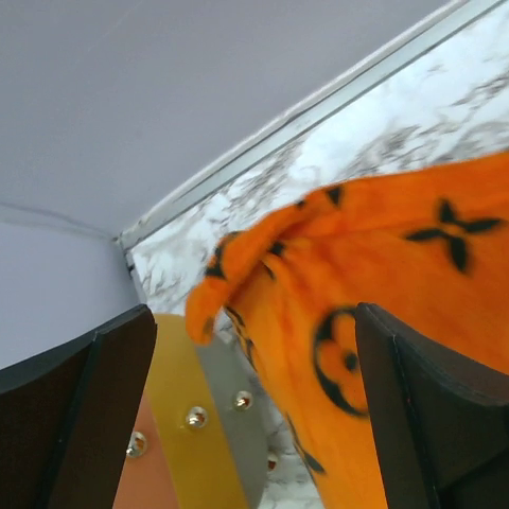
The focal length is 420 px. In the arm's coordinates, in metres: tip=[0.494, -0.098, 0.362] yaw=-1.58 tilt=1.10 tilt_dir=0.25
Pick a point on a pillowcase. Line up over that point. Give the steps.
Pillowcase: at (281, 255)
Going straight down, the gripper lands at: (404, 323)
Error right in the picture: about -0.040 m
Error up in the picture: about 0.042 m
Picture right, in the arm's axes = (cos(yaw), sin(yaw)) = (cos(-1.58), sin(-1.58)) = (-0.009, -1.000)
Picture up, in the arm's axes = (-sin(yaw), cos(yaw)) = (1.000, -0.009)
Move = error right * picture right + error up * picture up = -0.040 * (-0.009, -1.000) + 0.042 * (1.000, -0.009) = (0.042, 0.040) m
New position = tip + move = (0.494, -0.098) + (0.042, 0.040) = (0.536, -0.058) m
Length of the move = sqrt(0.042^2 + 0.040^2) = 0.058 m
Lined up before moving (within 0.02 m)? 0.058 >= 0.02, so no
